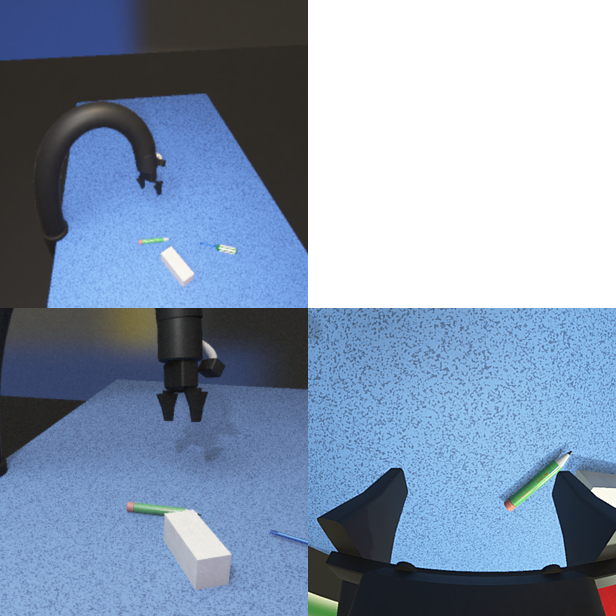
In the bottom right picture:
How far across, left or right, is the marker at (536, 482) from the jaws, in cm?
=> Right by 6.6 centimeters
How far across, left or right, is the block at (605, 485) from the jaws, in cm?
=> Right by 17.1 centimeters
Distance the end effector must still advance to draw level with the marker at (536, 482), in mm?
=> Roughly 116 millimeters
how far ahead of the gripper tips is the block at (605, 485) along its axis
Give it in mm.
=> Roughly 119 millimeters
